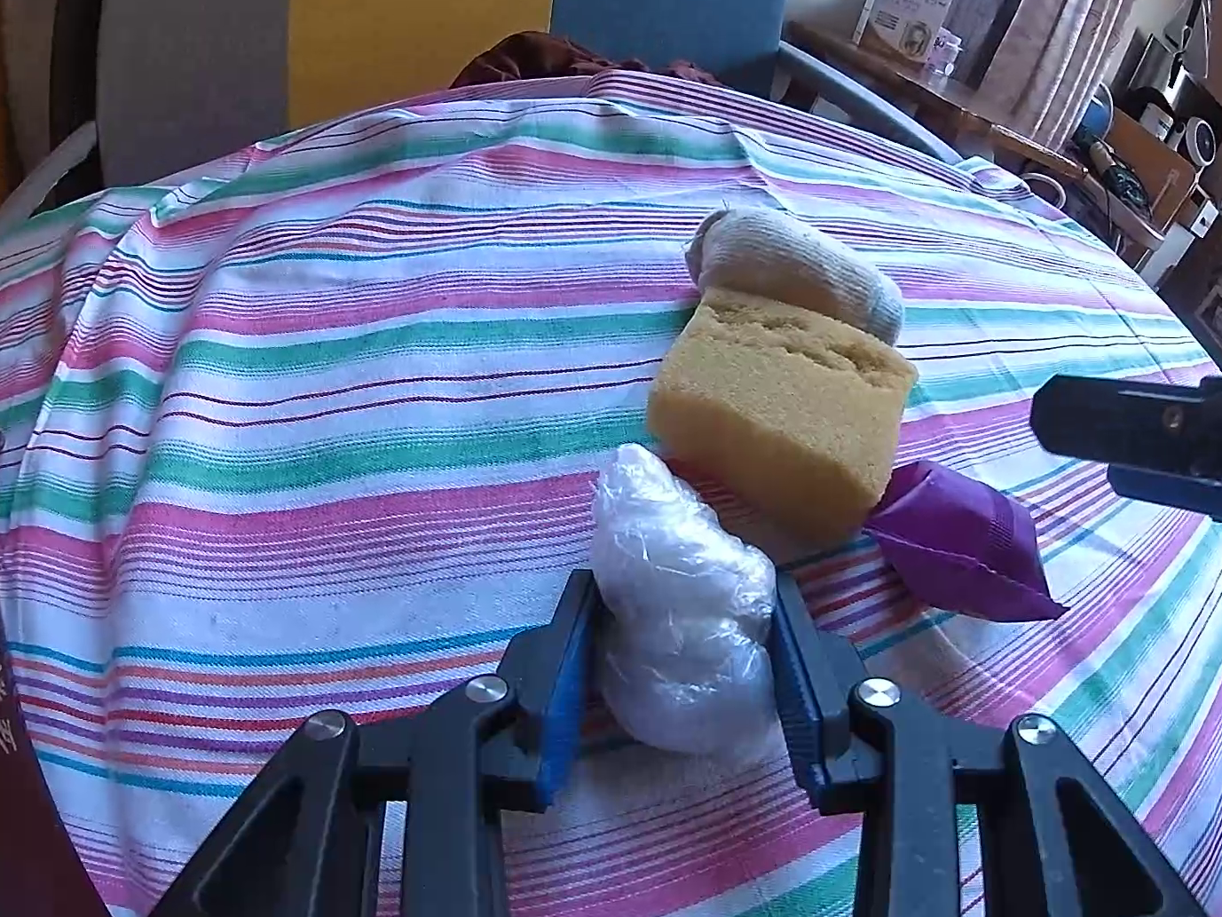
width (the sponge at (778, 398))	6.5 centimeters
the sponge at (778, 398) range from camera	13.5 centimeters
